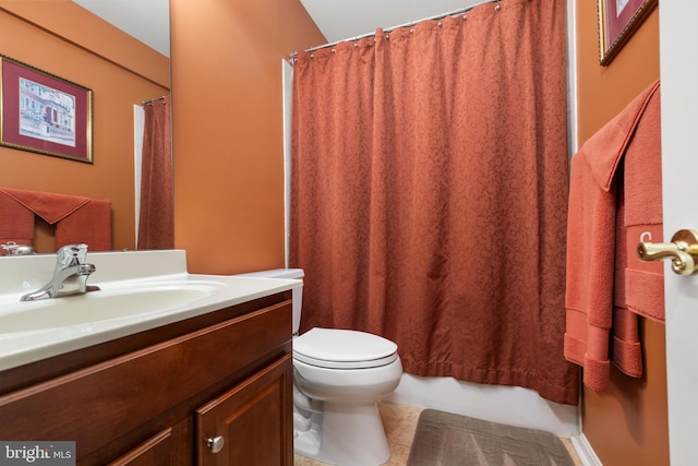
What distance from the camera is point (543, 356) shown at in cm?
132

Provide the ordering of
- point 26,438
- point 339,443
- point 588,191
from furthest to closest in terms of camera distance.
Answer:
point 339,443
point 588,191
point 26,438

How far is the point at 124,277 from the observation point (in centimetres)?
91

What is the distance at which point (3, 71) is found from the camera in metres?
0.72

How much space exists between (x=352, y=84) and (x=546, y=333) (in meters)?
1.58

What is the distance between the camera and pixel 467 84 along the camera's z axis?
1.42 meters

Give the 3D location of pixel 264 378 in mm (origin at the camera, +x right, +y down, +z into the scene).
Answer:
(-210, 361, 729)

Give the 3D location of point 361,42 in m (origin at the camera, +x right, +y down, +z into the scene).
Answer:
(0.07, -1.06, 1.63)

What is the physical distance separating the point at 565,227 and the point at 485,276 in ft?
1.29

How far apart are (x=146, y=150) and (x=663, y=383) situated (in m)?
1.62

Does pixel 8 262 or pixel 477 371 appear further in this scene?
pixel 477 371

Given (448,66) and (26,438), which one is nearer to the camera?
(26,438)

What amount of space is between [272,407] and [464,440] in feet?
3.25

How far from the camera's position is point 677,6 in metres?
0.39

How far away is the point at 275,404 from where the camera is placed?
2.55ft

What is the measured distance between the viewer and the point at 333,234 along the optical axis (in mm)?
1655

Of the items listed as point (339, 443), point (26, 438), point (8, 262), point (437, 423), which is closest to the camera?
point (26, 438)

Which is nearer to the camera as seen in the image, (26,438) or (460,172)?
(26,438)

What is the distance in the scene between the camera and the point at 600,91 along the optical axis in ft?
3.46

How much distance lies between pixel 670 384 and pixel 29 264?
4.18 feet

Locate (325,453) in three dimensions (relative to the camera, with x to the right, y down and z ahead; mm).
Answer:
(-95, 895, 1192)

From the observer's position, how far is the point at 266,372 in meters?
0.74

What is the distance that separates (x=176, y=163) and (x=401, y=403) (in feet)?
5.18
